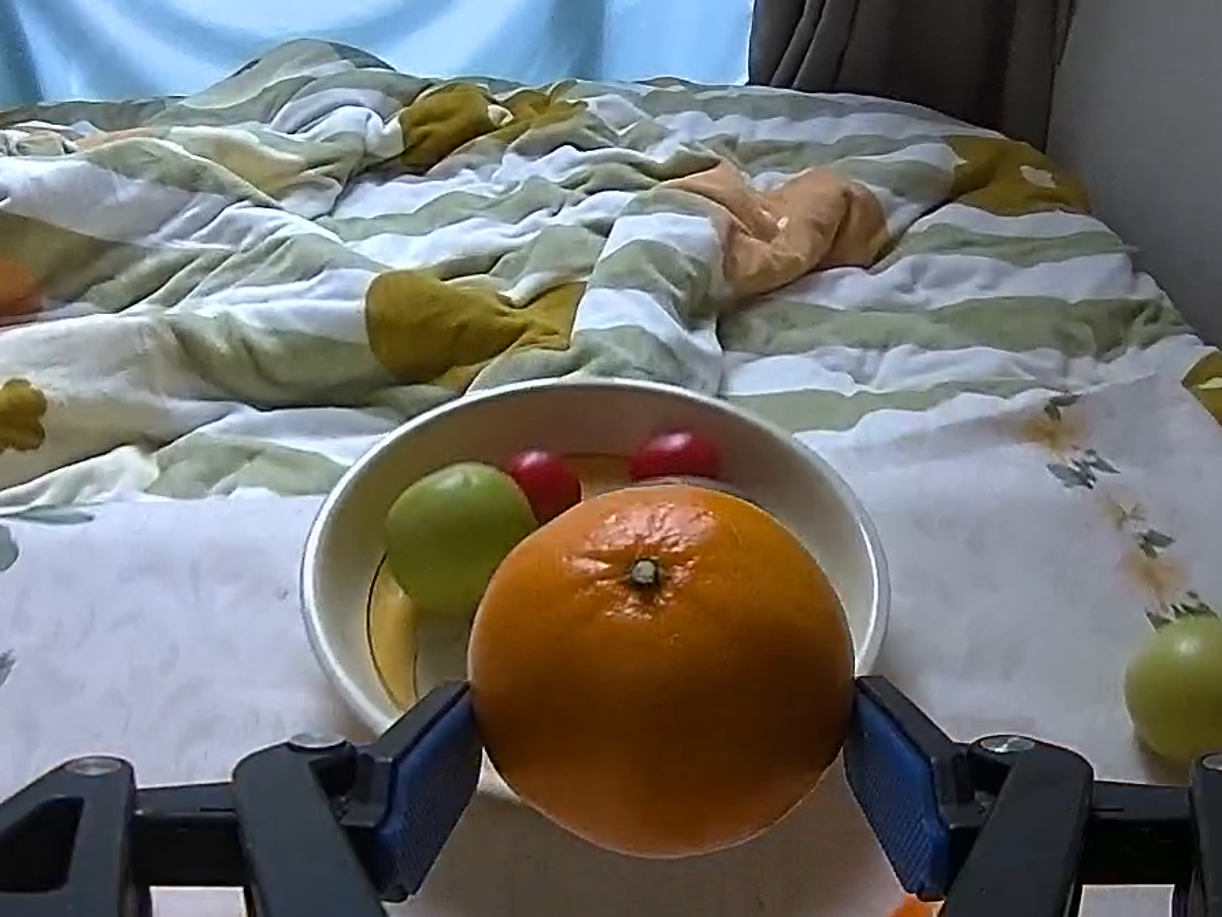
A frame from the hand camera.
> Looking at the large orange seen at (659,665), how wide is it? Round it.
It's about 2 in across.
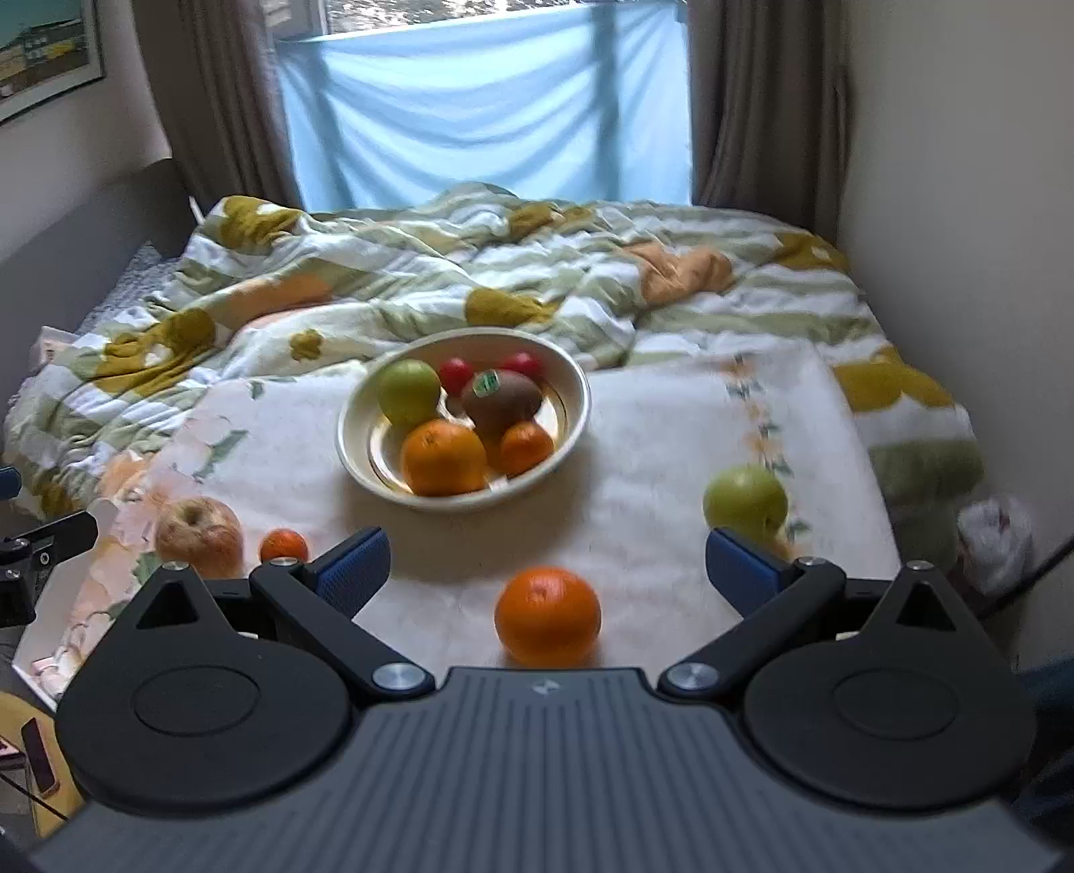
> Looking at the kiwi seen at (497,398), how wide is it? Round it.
It's about 2 in across.
